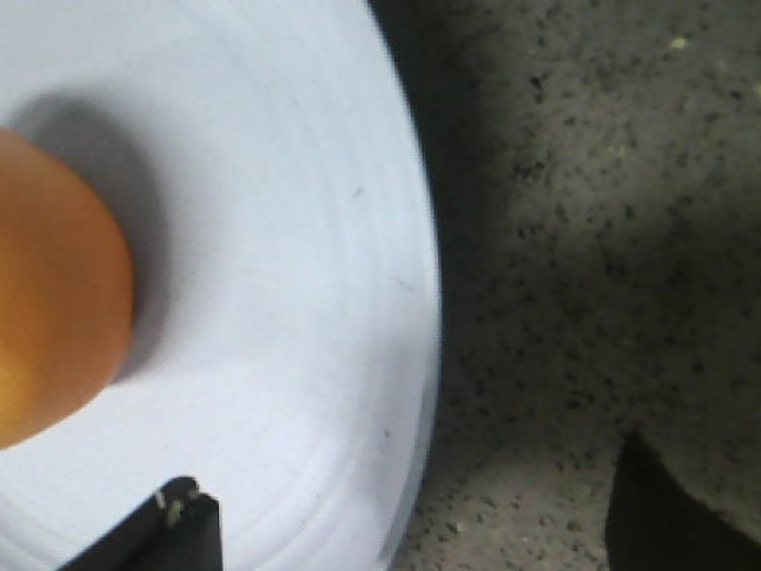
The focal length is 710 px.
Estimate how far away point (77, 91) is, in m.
0.18
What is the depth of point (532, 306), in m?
0.15
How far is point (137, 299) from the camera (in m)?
0.19
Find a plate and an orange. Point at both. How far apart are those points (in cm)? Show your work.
Plate: at (241, 130), depth ≈ 16.4 cm
Orange: at (35, 280), depth ≈ 14.1 cm
Offset in the image plane ≈ 5.1 cm
Depth offset = 16.4 - 14.1 = 2.3 cm
Distance = √(offset in the image plane² + depth offset²) = √(5.1² + 2.3²) = 5.6 cm
